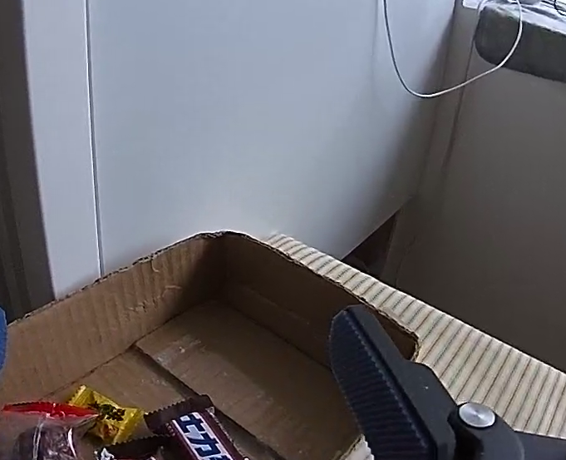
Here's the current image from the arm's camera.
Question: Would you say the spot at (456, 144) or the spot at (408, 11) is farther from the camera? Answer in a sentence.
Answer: Of the spot at (456, 144) and the spot at (408, 11), the one sitting further away is the spot at (456, 144).

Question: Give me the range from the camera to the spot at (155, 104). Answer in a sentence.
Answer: The camera is separated from the spot at (155, 104) by 11.5 inches.

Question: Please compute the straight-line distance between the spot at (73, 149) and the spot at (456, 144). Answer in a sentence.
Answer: Measured point to point, the spot at (73, 149) and the spot at (456, 144) are 25.7 inches apart.

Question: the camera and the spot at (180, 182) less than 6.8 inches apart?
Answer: nope

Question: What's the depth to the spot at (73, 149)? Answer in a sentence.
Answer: The spot at (73, 149) has a depth from the camera of 9.8 inches.

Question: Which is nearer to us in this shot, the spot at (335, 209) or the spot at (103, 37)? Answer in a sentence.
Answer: Of the two, the spot at (335, 209) and the spot at (103, 37), the one nearest the camera is the spot at (103, 37).

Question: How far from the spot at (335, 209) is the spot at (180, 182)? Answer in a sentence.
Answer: The distance of the spot at (180, 182) from the spot at (335, 209) is about 10.9 inches.

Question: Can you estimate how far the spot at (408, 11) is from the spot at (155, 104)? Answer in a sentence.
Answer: The distance of the spot at (155, 104) from the spot at (408, 11) is about 15.0 inches.

